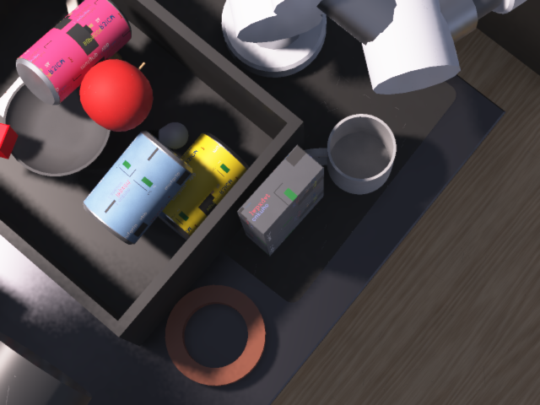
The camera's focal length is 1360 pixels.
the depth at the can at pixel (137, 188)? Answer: 147 cm
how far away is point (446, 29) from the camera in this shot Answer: 142 cm
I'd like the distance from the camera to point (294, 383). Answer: 250 cm
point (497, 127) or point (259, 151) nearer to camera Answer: point (259, 151)
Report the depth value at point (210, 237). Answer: 147 cm
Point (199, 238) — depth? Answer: 143 cm
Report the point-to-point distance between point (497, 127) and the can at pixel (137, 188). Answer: 124 cm
